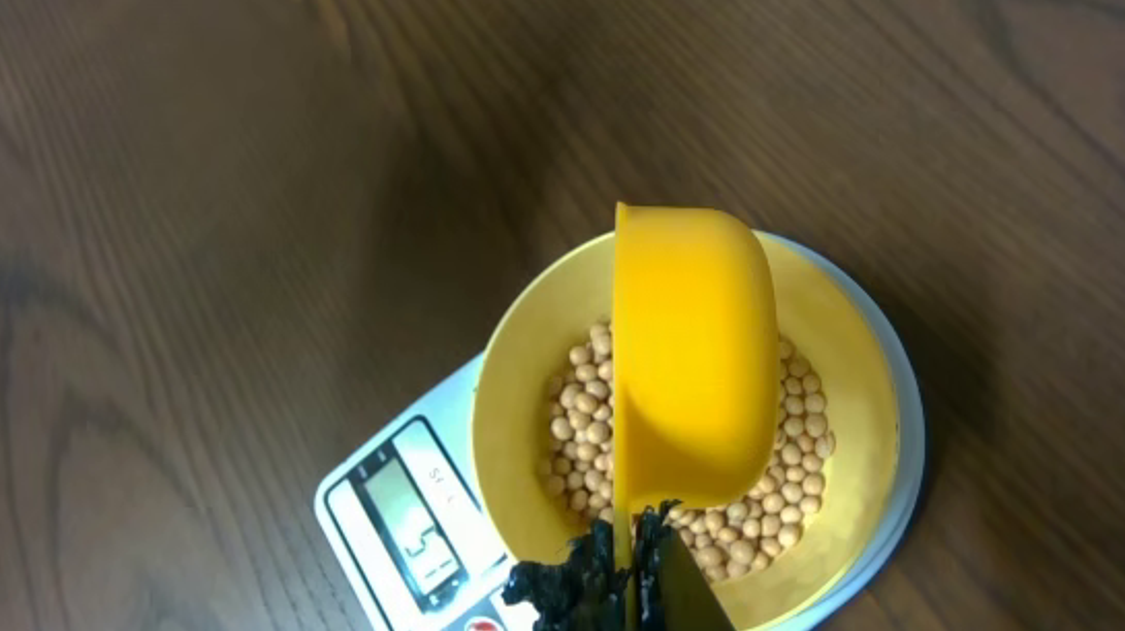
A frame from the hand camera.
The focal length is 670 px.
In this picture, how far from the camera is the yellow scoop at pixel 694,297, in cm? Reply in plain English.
The distance between the lens and the yellow scoop at pixel 694,297 is 11.7 cm.
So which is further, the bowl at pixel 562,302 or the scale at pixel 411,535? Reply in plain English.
Of the bowl at pixel 562,302 and the scale at pixel 411,535, the one sitting further away is the scale.
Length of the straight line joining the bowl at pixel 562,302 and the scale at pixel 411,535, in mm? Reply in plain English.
Between the bowl at pixel 562,302 and the scale at pixel 411,535, the distance is 115 mm.
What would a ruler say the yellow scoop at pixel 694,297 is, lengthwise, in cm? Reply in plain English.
In real life, the yellow scoop at pixel 694,297 is about 5.6 cm long.
